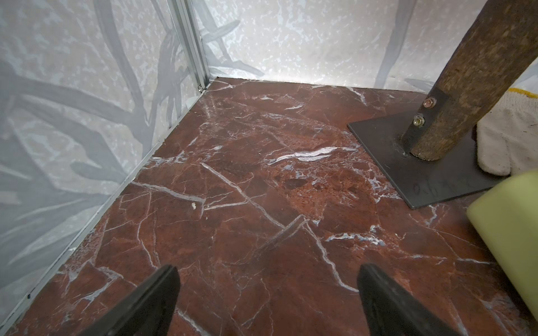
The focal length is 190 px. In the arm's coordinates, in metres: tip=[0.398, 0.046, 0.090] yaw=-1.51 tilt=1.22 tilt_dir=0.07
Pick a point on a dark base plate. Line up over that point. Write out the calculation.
Dark base plate: at (426, 182)
Spot straight below the gripper: (271, 305)
Error right in the picture ≈ 0.182 m
Error up in the picture ≈ 0.108 m
Picture right, in the arm's axes = (cos(yaw), sin(yaw)) = (cos(-1.51), sin(-1.51)) = (0.061, -0.998)
Picture up, in the arm's axes = (-sin(yaw), cos(yaw)) = (0.998, 0.061)
Move = error right × picture right + error up × picture up = 0.182 × (0.061, -0.998) + 0.108 × (0.998, 0.061) = (0.119, -0.175) m
New position = tip + move = (0.398, 0.046) + (0.119, -0.175) = (0.517, -0.129) m
Length of the move = √(0.119² + (-0.175)²) = 0.212 m
Lined up already (within 0.02 m)? 0.212 ≥ 0.02, so no
